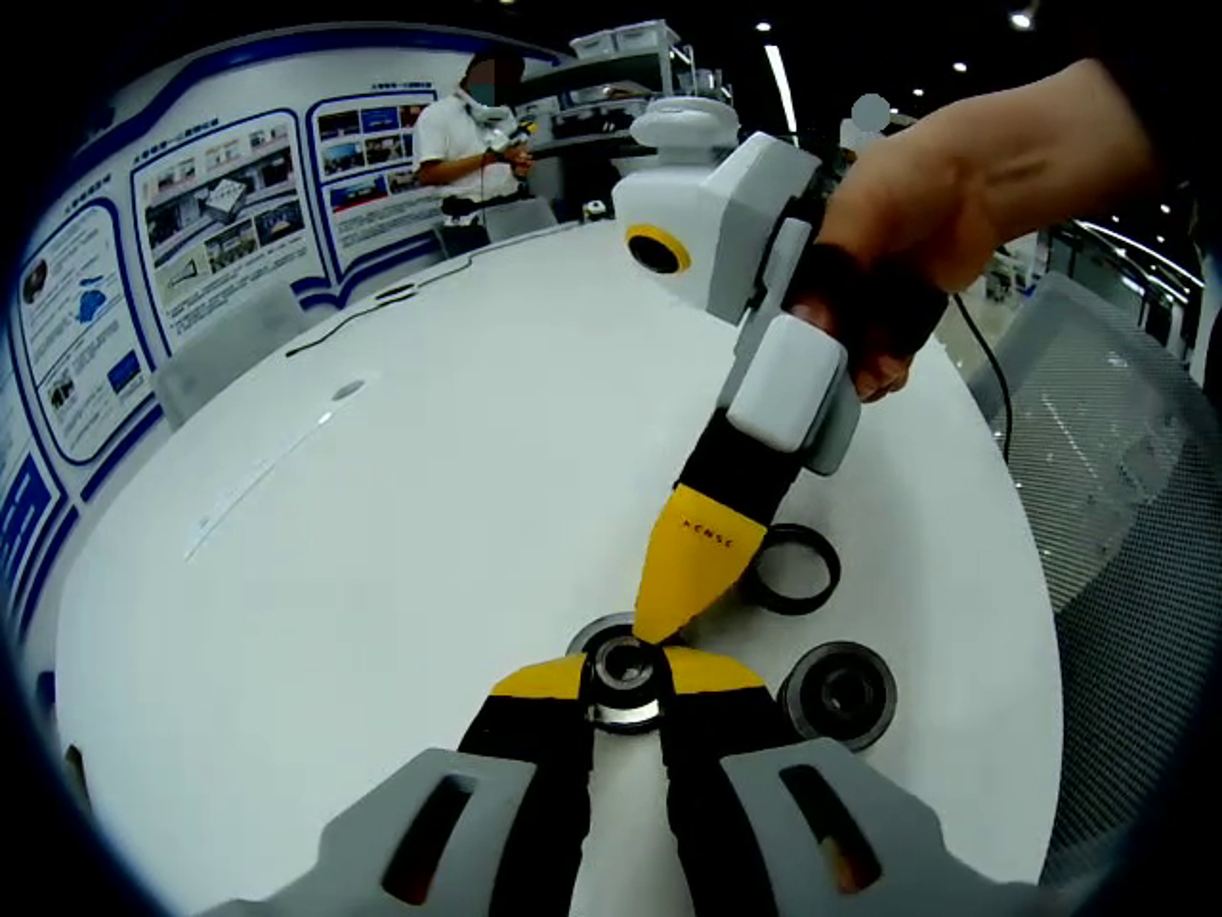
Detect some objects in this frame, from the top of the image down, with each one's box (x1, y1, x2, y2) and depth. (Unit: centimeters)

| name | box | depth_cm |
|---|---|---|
| gray mesh chair | [483, 197, 558, 243] | 133.4 |
| black ring | [739, 523, 842, 615] | 15.4 |

